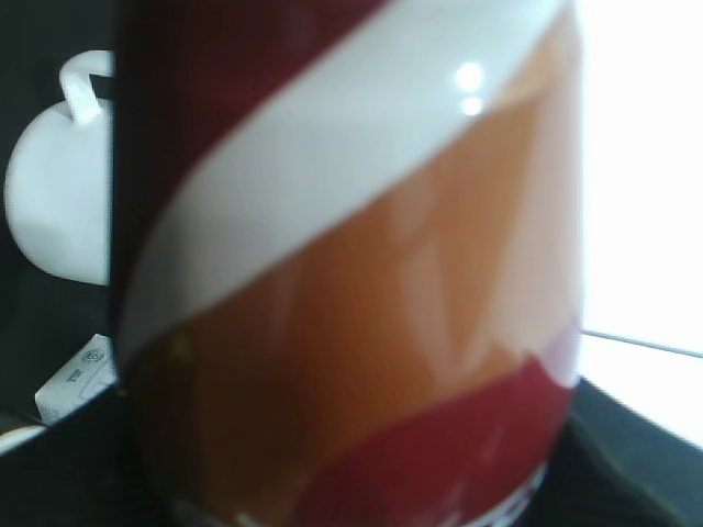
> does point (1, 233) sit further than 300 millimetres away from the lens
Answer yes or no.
no
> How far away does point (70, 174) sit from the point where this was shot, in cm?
roughly 22.1 centimetres
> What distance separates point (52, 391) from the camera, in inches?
roughly 9.3 inches
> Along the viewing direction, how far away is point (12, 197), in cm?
roughly 21.1 centimetres
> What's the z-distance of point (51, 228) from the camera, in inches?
roughly 8.7 inches
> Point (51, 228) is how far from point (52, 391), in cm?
roughly 7.2 centimetres
